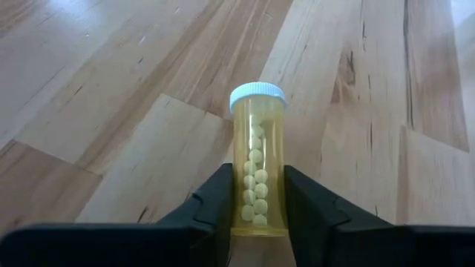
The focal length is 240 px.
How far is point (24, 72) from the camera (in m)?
0.111
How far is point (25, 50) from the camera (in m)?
0.116
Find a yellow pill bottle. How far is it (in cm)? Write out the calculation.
Pixel: (257, 97)
Opposite edges: (257, 82), (259, 235)
Size in the image = sqrt((259 - 257)^2 + (235 - 82)^2) = 153 px
Physical size: about 6.1 cm
Depth = focal length * physical size / size in the image = 240 * 6.1 / 153 = 9.6 cm
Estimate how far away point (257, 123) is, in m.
0.100
